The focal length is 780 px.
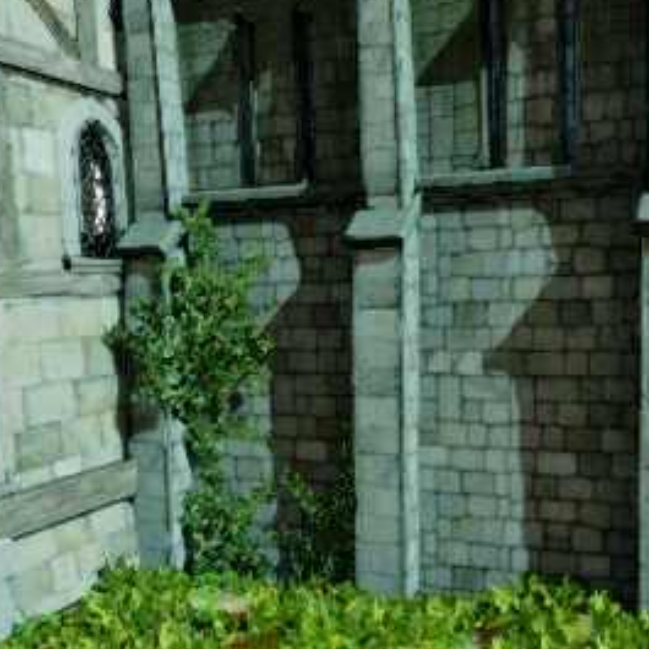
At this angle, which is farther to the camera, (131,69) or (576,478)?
(131,69)

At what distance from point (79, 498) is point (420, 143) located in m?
6.57

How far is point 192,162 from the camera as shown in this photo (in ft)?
40.6

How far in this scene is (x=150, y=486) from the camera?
39.3 feet

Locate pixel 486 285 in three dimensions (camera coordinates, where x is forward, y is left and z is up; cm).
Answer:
(1000, -214, 50)

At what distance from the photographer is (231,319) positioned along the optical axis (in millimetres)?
11962

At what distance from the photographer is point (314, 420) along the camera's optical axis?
1121 centimetres

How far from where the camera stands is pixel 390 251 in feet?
33.1

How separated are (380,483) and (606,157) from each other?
5.00 m

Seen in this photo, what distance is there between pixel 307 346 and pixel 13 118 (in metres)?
4.59

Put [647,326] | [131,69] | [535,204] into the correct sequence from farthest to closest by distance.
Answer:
[131,69] > [535,204] > [647,326]

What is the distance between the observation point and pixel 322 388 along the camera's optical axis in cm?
1117

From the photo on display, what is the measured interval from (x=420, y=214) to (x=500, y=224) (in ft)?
3.75

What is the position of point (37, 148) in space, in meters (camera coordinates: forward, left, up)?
(11.21, 3.55, 2.23)

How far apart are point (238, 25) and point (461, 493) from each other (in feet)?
24.0

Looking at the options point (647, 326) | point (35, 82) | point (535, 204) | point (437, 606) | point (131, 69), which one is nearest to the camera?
point (647, 326)

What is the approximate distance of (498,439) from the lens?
9.84 metres

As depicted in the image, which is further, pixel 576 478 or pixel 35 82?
pixel 35 82

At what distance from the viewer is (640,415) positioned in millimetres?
8462

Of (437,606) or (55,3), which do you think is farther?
(55,3)

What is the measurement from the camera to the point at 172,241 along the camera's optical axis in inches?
470

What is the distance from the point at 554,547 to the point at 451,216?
14.7 ft

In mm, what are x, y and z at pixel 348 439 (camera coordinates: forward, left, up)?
(10701, -397, -1582)
